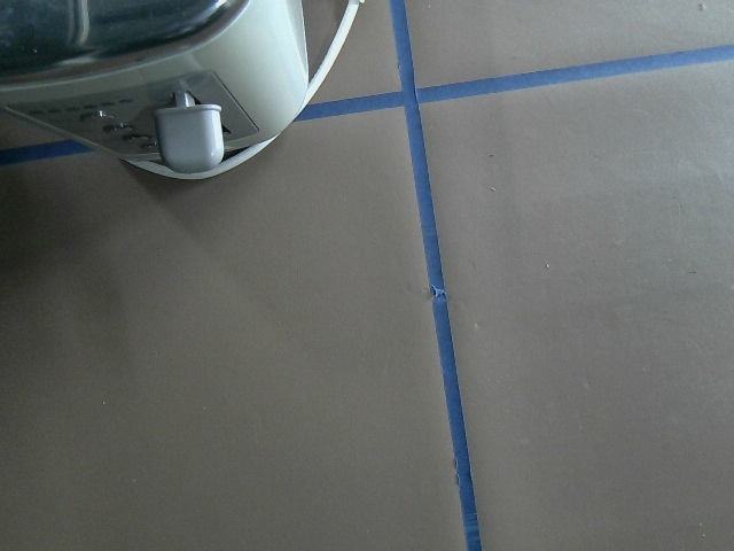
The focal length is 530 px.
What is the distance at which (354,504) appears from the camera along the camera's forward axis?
14.34 inches

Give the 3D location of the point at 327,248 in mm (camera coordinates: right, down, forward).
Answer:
(-27, -20, 358)

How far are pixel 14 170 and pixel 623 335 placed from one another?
0.423 m

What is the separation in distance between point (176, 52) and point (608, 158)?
28.8cm

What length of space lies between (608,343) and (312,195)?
225mm

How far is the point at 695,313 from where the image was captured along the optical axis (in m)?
0.364

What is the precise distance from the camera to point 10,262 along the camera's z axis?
0.354 metres

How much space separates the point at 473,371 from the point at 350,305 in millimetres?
95

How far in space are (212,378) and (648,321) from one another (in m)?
0.298

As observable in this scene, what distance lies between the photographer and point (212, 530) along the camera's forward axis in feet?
1.190

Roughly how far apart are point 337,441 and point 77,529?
0.613 ft

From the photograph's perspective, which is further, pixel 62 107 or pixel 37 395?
pixel 37 395

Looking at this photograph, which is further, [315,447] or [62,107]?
[315,447]

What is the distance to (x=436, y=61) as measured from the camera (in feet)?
1.167

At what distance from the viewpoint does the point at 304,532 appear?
36.4 cm

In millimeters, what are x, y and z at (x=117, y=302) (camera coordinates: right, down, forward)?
(-167, 16, 357)

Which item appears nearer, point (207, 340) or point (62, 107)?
point (62, 107)

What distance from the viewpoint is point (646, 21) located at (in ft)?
1.171

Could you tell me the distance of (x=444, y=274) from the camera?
14.20 inches

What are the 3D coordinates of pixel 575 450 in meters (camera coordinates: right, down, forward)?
(0.142, 0.118, 0.365)

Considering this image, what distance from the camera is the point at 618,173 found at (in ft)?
1.181
